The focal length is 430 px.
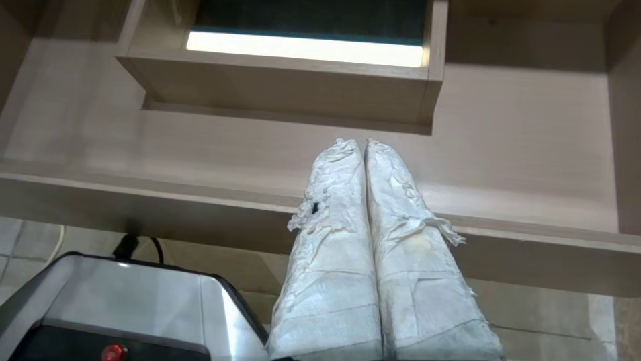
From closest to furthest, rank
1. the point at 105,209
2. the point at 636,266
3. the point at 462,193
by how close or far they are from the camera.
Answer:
the point at 636,266, the point at 105,209, the point at 462,193

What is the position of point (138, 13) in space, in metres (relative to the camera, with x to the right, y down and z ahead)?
(-0.244, -0.224, 0.590)

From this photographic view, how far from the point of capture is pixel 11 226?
2.917ft

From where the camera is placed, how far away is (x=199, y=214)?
435 mm

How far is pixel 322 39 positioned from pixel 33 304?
580mm

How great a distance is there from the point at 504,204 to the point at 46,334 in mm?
629

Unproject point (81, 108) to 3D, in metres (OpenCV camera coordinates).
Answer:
(-0.369, -0.111, 0.679)

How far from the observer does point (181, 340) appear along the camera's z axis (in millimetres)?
558

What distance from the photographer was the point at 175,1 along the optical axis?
0.672 meters

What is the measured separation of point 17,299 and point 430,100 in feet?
2.056

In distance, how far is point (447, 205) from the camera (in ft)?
1.879

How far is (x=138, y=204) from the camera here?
0.433m

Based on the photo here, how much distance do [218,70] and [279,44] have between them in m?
0.206

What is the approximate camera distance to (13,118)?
679mm

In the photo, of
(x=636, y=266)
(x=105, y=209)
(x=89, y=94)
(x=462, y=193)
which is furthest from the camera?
(x=89, y=94)

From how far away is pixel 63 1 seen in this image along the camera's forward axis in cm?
73.8

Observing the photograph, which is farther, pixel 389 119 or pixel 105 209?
pixel 389 119

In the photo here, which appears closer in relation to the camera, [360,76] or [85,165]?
[360,76]

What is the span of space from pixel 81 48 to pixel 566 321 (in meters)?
0.916

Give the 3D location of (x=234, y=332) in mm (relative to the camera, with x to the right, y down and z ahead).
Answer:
(-110, 197, 564)

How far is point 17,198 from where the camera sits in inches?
19.47

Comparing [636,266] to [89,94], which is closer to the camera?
[636,266]

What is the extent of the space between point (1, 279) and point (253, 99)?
64.9cm
